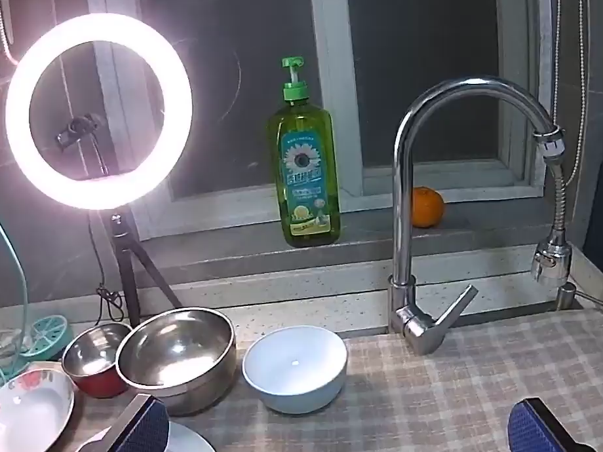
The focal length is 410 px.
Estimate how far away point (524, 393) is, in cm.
41.3
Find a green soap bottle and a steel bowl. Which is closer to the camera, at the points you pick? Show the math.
Green soap bottle: at (299, 129), depth: about 52.6 cm
Steel bowl: at (179, 357), depth: about 46.3 cm
Comparison: 46.3 < 52.6
Answer: steel bowl
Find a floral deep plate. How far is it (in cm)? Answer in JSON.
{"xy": [26, 413], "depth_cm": 42.0}
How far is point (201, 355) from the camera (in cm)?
46.2
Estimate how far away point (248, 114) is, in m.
0.641
